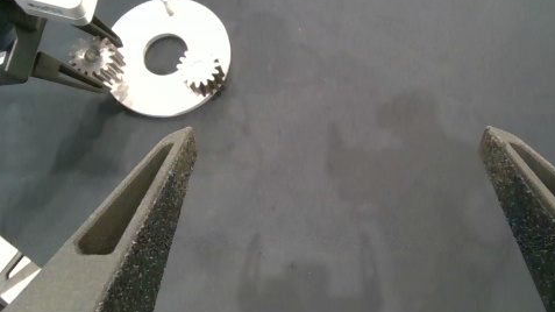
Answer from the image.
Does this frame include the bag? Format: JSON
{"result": false}

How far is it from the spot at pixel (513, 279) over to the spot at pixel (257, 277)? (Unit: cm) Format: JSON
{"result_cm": 24.1}

